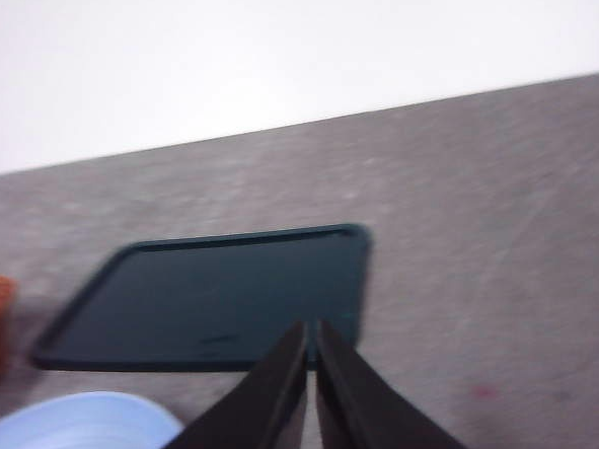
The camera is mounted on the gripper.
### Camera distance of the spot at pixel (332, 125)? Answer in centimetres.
roughly 69.8 cm

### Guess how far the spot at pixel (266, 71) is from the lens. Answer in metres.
roughly 0.715 m

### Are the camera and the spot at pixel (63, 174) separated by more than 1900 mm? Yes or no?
no

